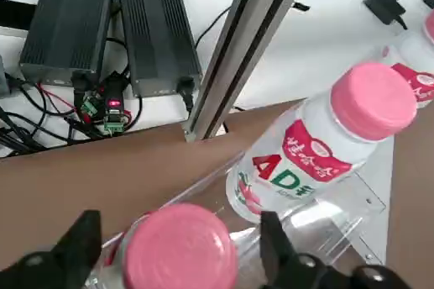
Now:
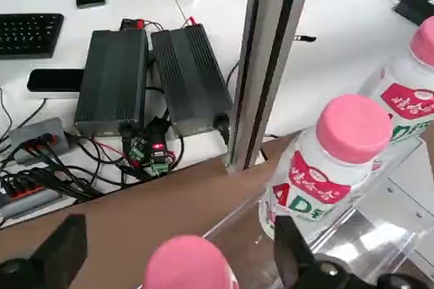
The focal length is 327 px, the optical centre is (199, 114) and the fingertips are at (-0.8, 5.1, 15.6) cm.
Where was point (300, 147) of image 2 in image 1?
[302, 116]
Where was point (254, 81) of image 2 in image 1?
[240, 43]
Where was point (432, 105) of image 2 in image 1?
[429, 92]
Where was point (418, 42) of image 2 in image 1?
out of view
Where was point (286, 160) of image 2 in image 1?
[278, 129]
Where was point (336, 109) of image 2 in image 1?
[361, 77]
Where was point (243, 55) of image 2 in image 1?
[232, 16]
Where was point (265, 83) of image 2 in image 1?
[251, 47]
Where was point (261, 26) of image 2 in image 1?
out of view
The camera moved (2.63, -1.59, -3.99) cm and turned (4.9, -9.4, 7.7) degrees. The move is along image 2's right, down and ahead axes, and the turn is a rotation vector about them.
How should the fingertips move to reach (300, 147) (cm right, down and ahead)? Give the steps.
In image 1: (302, 116)
Lens distortion: small
Corrected for the turn = (302, 116) rotated by (-4.9, 9.4, -7.7) degrees = (366, 127)
Shift in x = 366 - 300 = 66 px
Pixels from centre = 366 - 199 = 167 px
Depth = (focal length * move right - pixels from centre * move ahead) / shift = (327 * 2.63 - 167 * (-3.99)) / 66 = (860.01 - (-666.33)) / 66 = 1526.34 / 66 = 23.1 cm
Right of the camera = (x - centre x) * depth / focal length = (300 - 199) * 23.1 / 327 = 7.1 cm
Down from the camera = (y - centre y) * depth / focal length = (147 - 114) * 23.1 / 327 = 2.3 cm
From the fingertips = (right, down, depth) - fingertips = (7.1, 2.3, 23.1) - (-0.8, 5.1, 15.6) = (7.9, -2.8, 7.5) cm
Would closing now pinch that exact spot? no
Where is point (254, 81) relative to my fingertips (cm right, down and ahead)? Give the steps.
In image 1: (240, 43)
Lens distortion: small
Corrected for the turn = (240, 43) rotated by (-4.9, 9.4, -7.7) degrees = (287, 61)
Shift in x = 287 - 254 = 33 px
Pixels from centre = 287 - 199 = 88 px
Depth = (focal length * move right - pixels from centre * move ahead) / shift = (327 * 2.63 - 88 * (-3.99)) / 33 = (860.01 - (-351.12)) / 33 = 1211.13 / 33 = 36.7 cm
Right of the camera = (x - centre x) * depth / focal length = (254 - 199) * 36.7 / 327 = 6.2 cm
Down from the camera = (y - centre y) * depth / focal length = (81 - 114) * 36.7 / 327 = -3.7 cm
From the fingertips = (right, down, depth) - fingertips = (6.2, -3.7, 36.7) - (-0.8, 5.1, 15.6) = (7.0, -8.8, 21.1) cm
Would closing now pinch that exact spot? no
